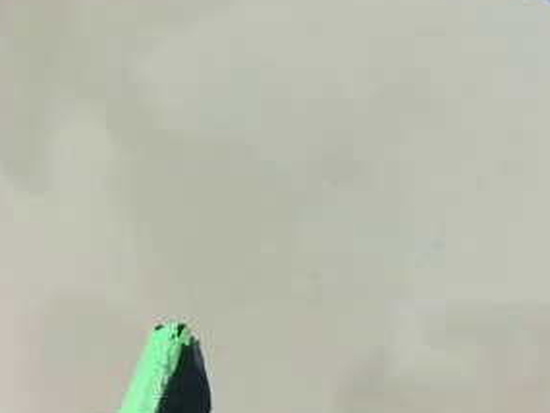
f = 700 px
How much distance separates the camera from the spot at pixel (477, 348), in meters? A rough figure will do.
0.46
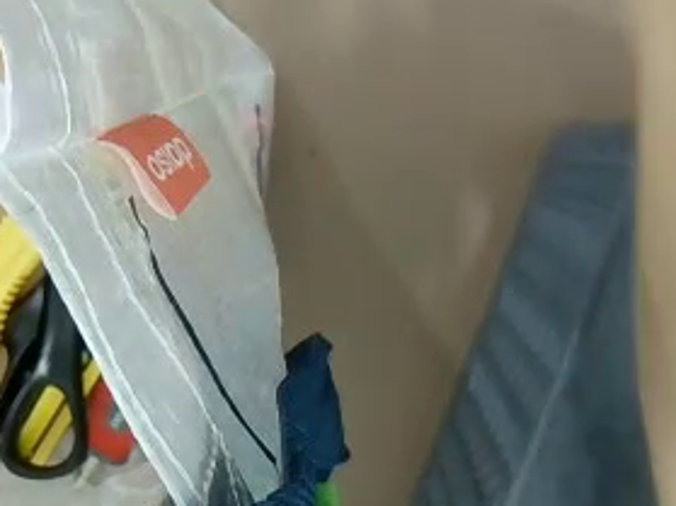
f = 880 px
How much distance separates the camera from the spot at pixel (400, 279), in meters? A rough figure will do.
0.38
